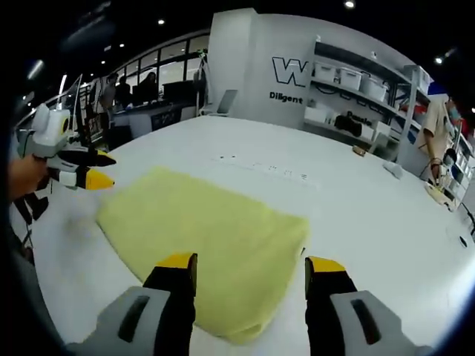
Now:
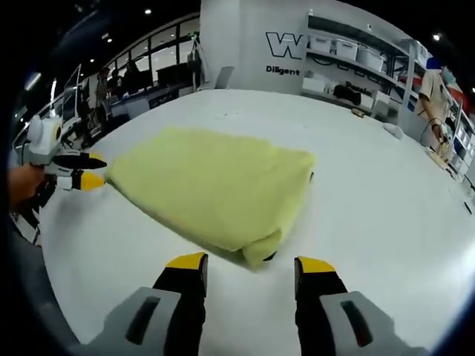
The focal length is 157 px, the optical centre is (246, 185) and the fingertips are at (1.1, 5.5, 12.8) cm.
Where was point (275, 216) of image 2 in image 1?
[259, 306]
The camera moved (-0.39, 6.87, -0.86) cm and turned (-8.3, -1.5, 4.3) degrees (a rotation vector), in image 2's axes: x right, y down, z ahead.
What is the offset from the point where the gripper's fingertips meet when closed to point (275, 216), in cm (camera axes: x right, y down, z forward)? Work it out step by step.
Match in image 1: (259, 306)
Lens distortion: too large to triangulate
Depth by eye ≈ 13.6 cm
Right of the camera = (x - centre x) · depth / focal length = (275 - 246) · 13.6 / 157 = 2.5 cm
Down from the camera = (y - centre y) · depth / focal length = (216 - 185) · 13.6 / 157 = 2.7 cm
From the fingertips = (right, down, depth) - fingertips = (2.5, 2.7, 13.6) - (1.1, 5.5, 12.8) = (1.4, -2.8, 0.8) cm
Would closing now pinch that exact spot? no
